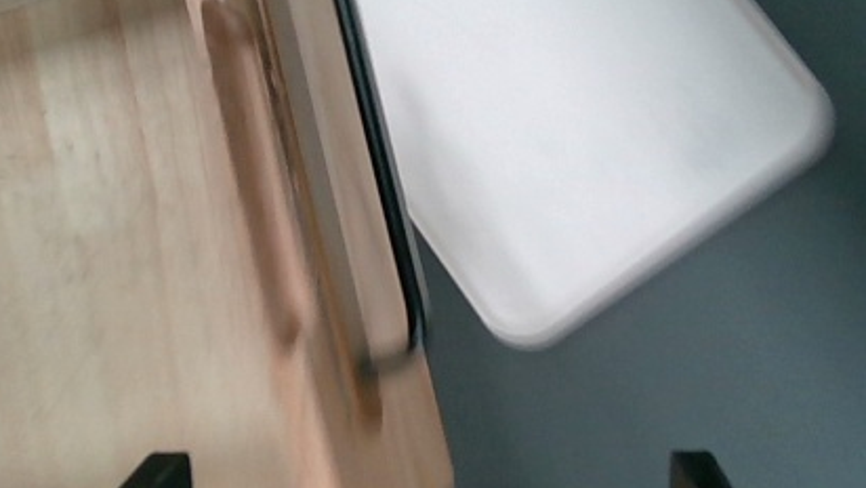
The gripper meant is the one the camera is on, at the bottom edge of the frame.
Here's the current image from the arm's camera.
How close are the fingertips to the handle at (396, 219), distance-wise? Answer in centimetres. No need to be exact.
Answer: 14 cm.
